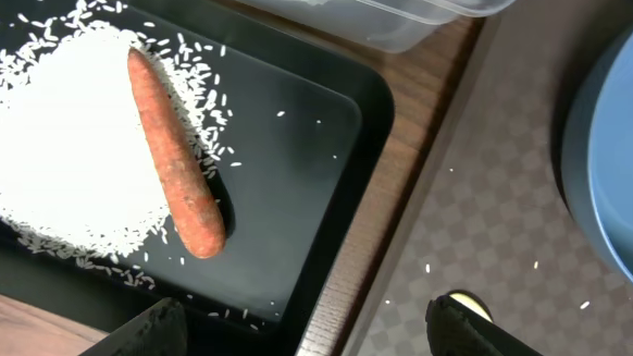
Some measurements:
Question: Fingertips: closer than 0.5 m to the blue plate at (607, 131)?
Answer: yes

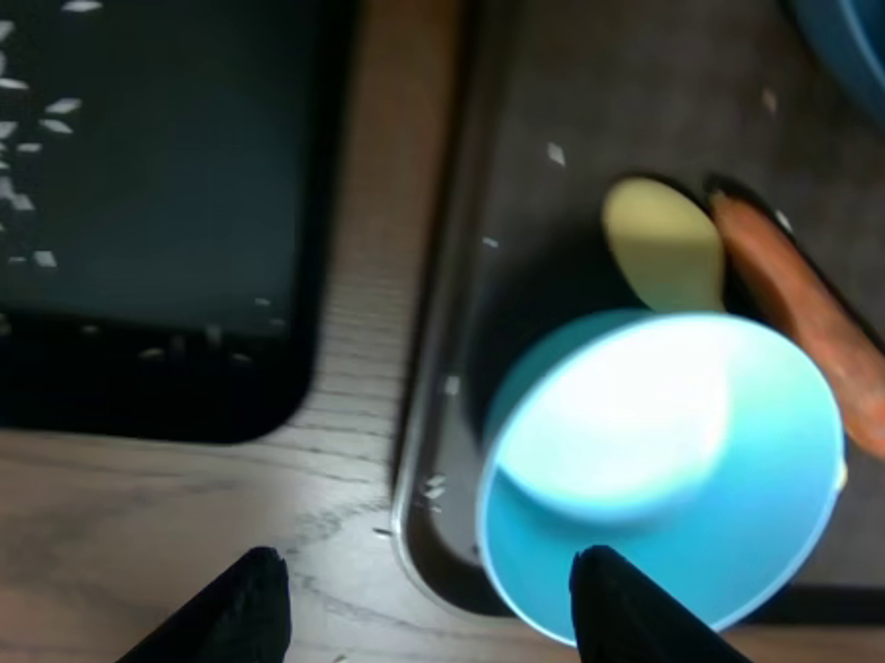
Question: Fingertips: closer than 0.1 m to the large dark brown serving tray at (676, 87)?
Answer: no

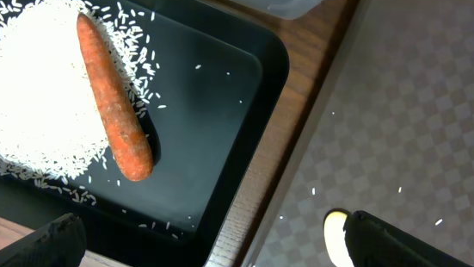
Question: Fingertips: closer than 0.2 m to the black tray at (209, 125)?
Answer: yes

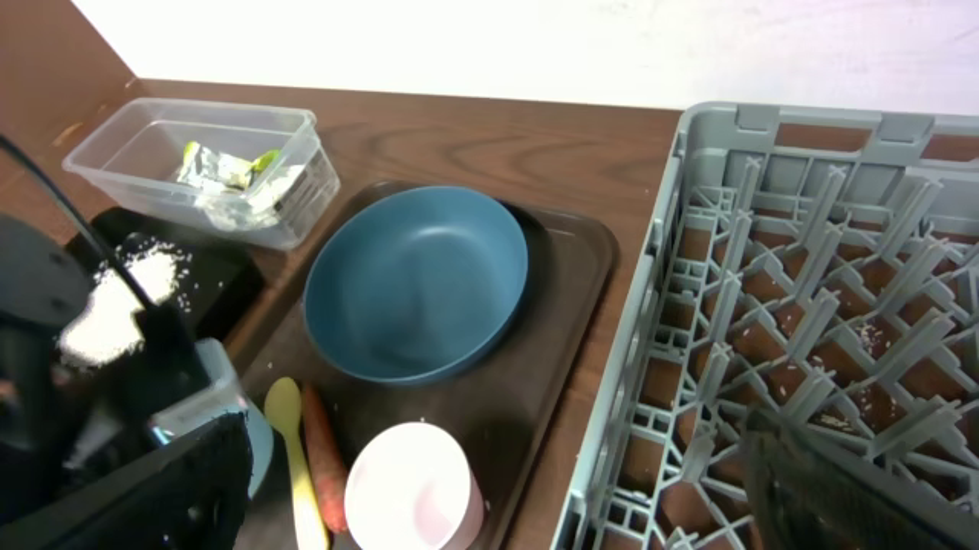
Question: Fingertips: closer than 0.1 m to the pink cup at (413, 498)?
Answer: no

